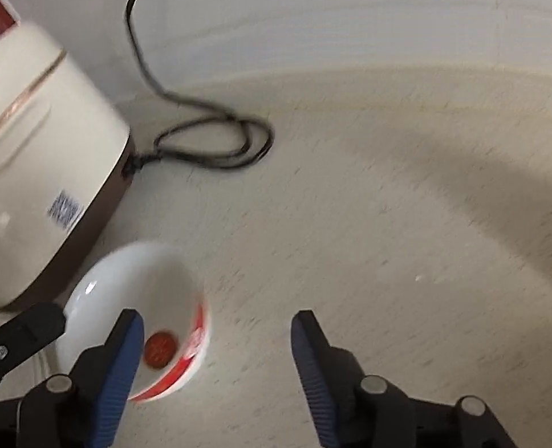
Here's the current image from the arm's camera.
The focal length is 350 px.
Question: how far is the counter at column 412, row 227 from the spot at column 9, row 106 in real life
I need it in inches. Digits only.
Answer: 12.2

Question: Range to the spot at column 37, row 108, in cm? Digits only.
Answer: 21.6

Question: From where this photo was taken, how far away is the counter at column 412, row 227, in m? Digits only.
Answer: 0.227

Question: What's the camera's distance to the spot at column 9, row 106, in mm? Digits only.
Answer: 201

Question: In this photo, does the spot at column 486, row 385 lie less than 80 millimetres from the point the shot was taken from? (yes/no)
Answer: no

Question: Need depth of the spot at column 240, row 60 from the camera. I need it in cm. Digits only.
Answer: 31.6

